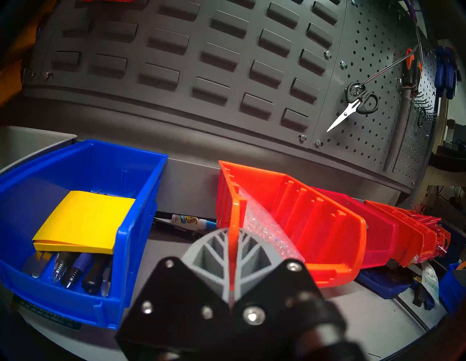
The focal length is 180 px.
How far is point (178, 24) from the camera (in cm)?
20.6
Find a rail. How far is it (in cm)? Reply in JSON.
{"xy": [191, 181], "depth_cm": 25.1}
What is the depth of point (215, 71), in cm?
24.0
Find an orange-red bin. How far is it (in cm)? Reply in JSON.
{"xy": [315, 226], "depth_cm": 16.8}
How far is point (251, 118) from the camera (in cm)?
27.4
